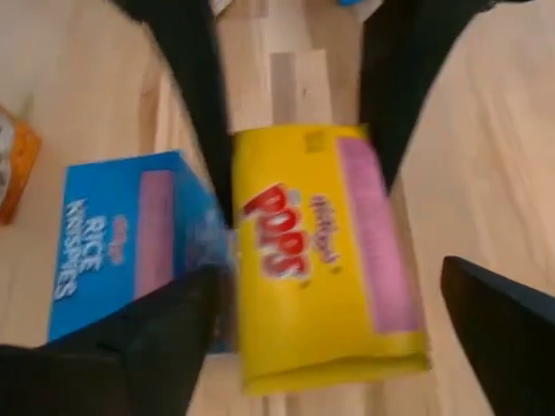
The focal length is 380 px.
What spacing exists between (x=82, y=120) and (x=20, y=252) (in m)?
0.11

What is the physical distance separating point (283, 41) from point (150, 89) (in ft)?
0.37

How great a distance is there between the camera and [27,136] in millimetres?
279

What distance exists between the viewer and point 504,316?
0.245 feet

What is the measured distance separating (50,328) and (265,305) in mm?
75

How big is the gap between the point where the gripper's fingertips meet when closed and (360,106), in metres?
0.06

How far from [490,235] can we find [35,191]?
12.55 inches

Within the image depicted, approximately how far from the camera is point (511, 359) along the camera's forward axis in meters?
0.07

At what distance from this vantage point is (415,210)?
0.25 m

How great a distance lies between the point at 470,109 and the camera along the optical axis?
0.885 feet

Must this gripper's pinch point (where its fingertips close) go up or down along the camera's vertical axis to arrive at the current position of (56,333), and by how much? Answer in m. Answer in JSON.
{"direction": "down", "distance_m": 0.020}

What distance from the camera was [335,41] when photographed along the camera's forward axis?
0.992ft

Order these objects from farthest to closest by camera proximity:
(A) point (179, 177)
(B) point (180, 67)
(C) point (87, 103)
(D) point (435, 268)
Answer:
(C) point (87, 103) → (D) point (435, 268) → (A) point (179, 177) → (B) point (180, 67)

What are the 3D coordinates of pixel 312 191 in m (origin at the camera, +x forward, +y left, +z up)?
(0.101, -0.010, 0.005)

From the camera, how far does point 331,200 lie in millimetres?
100

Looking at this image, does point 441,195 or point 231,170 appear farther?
point 441,195

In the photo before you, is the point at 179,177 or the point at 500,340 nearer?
the point at 500,340

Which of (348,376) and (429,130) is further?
(429,130)

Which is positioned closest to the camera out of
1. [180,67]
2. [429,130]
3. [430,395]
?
[180,67]

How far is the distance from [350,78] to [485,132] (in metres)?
0.11

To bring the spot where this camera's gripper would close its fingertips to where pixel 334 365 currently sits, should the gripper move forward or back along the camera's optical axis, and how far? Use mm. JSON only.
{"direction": "back", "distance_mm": 23}

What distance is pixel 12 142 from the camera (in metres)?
0.27

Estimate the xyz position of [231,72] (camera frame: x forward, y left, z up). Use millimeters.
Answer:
(301, 36, 108)

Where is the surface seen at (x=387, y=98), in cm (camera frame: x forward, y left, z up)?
(10.3, -3.1, 3.0)

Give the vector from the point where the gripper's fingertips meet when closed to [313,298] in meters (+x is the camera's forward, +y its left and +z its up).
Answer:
(-0.020, 0.008, -0.003)

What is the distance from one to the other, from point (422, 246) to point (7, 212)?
28.4cm

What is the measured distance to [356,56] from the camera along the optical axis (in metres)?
0.29
